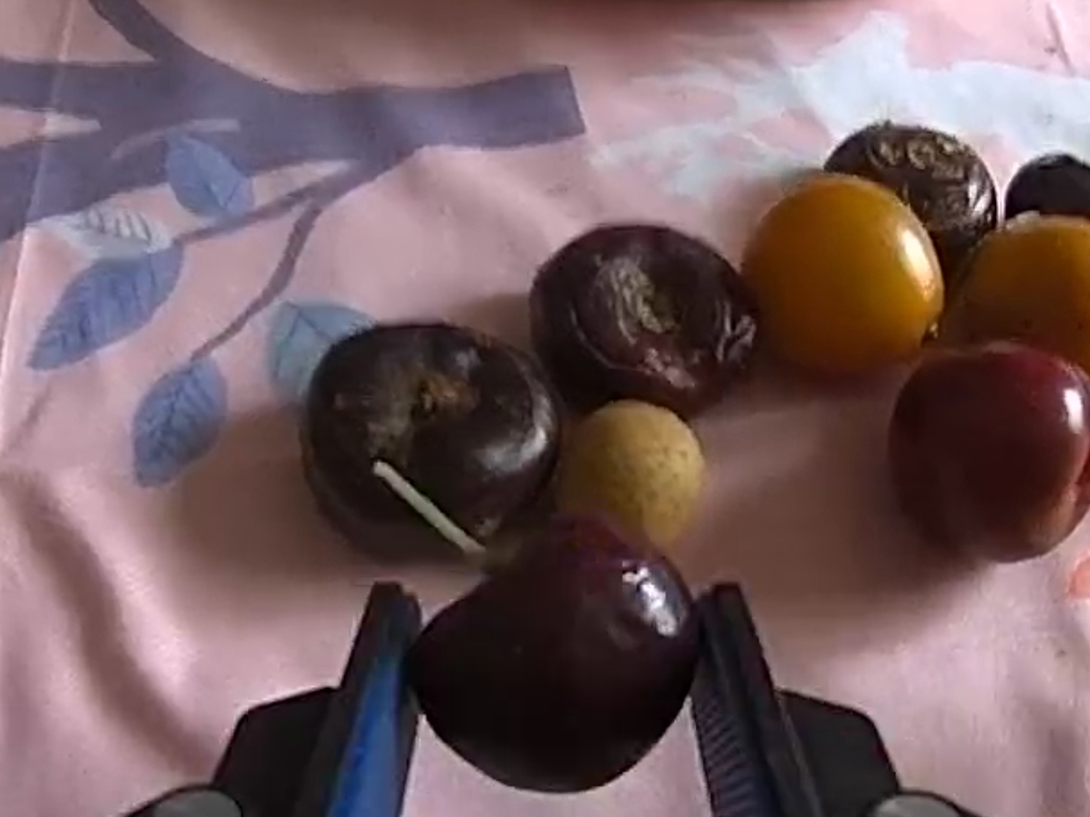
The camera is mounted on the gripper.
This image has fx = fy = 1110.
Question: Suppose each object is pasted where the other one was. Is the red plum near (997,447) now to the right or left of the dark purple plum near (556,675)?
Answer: Left

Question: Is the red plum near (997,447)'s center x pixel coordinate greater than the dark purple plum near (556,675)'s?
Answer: Yes

